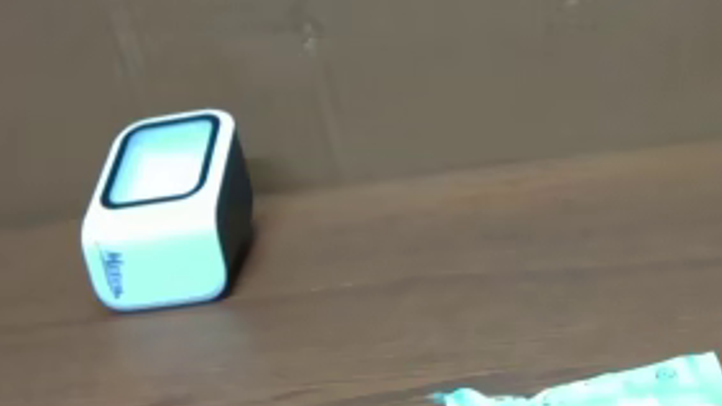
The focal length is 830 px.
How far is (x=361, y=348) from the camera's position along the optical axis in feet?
1.489

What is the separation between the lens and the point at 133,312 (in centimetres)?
54.8

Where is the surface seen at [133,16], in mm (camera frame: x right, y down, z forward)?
(-172, -142, 648)

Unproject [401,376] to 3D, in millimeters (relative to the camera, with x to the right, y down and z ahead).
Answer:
(22, 89, 424)

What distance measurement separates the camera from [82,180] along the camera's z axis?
720mm

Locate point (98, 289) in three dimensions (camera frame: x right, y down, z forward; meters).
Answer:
(-0.168, 0.056, 0.549)

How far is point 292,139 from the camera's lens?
0.668 m

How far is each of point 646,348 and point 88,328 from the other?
347 millimetres

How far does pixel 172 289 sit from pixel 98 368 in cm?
6.9

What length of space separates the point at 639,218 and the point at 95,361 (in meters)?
0.345

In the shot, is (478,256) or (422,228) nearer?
(478,256)

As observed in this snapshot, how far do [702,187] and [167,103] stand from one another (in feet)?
1.352

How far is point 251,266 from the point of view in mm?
573

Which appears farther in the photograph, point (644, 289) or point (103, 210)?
point (103, 210)

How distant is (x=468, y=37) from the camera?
1.988ft

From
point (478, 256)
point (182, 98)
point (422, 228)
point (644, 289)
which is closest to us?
point (644, 289)

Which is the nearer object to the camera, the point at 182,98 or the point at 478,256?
the point at 478,256

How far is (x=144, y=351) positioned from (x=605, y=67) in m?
0.373

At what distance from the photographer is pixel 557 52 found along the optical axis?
0.598m

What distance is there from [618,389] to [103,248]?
1.100 ft

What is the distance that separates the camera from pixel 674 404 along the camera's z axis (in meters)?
0.324

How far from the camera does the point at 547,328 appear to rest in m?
0.433

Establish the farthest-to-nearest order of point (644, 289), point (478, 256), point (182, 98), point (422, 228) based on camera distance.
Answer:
point (182, 98) → point (422, 228) → point (478, 256) → point (644, 289)
